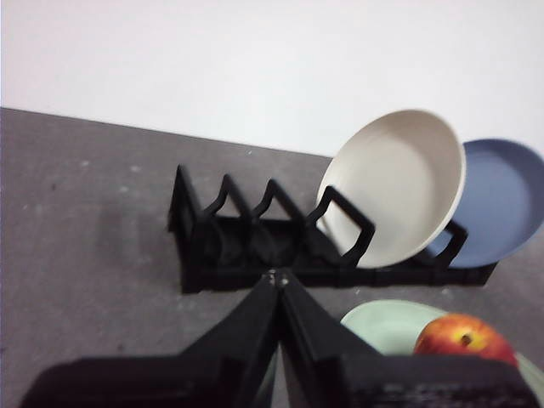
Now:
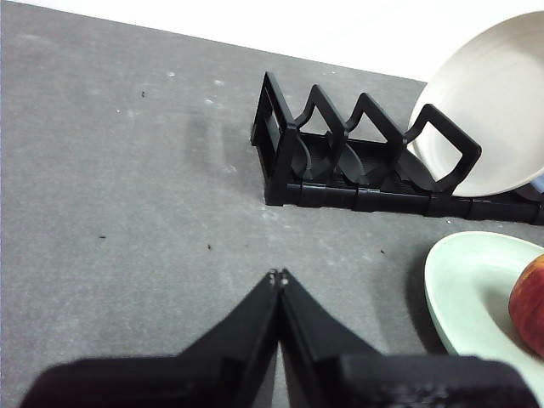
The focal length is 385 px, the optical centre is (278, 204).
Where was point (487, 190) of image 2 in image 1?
[386, 261]
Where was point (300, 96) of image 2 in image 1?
[217, 178]
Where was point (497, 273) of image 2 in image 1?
[401, 339]
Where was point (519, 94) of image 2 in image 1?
[402, 175]
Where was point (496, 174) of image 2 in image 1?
[391, 246]
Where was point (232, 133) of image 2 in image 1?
[148, 221]
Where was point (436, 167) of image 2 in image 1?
[341, 242]
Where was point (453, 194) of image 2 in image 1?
[357, 266]
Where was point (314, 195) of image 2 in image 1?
[230, 279]
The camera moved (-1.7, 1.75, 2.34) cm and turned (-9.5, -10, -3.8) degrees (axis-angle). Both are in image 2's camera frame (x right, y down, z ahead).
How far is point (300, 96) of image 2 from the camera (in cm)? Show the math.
Same point in image 1: (217, 178)
Lens distortion: small
Without the rotation = (217, 178) rotated by (9.5, 10, 3.8) degrees = (288, 111)
Parallax in y = 111 - 96 = 15 px
Pixels from centre = 111 - 204 = -93 px
Depth = (focal length × move down - pixels from centre × move ahead) / parallax = (385 × 1.75 - (-93) × 2.34) / 15 = (673.75 - (-217.62)) / 15 = 891.37 / 15 = 59.4 cm
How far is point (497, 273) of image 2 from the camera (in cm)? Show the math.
Same point in image 1: (401, 339)
Lens distortion: small
Without the rotation = (401, 339) rotated by (9.5, 10, 3.8) degrees = (465, 288)
Parallax in x = 465 - 497 = -32 px
Pixels from centre = 465 - 278 = 187 px
Depth = (focal length × move right - pixels from centre × move ahead) / parallax = (385 × (-1.7) - 187 × 2.34) / (-32) = (-654.5 - 437.58) / (-32) = -1092.08 / (-32) = 34.1 cm
